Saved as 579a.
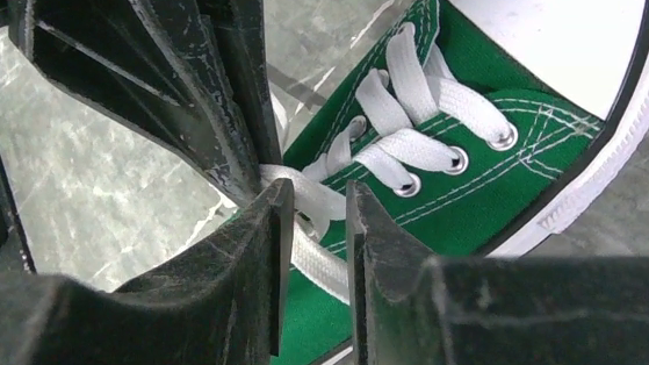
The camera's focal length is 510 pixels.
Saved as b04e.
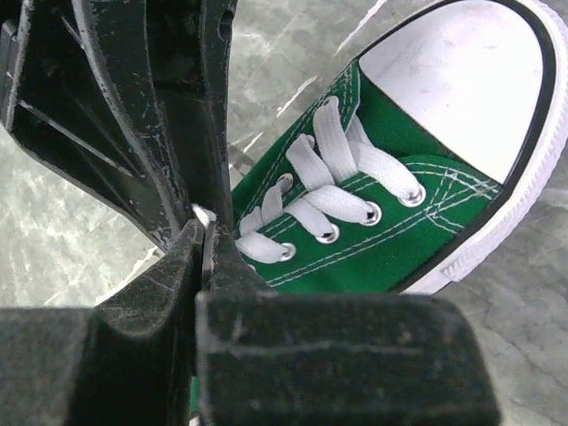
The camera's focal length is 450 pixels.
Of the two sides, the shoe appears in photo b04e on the right.
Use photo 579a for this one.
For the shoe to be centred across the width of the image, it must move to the left.
